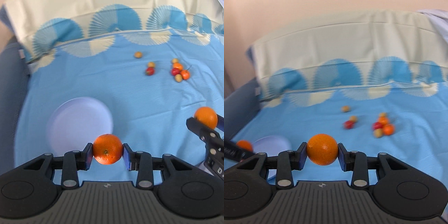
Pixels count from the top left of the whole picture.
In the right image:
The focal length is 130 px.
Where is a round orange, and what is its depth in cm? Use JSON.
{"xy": [322, 149], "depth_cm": 12.0}
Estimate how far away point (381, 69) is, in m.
0.596
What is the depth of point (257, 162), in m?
0.077
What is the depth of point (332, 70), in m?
0.648
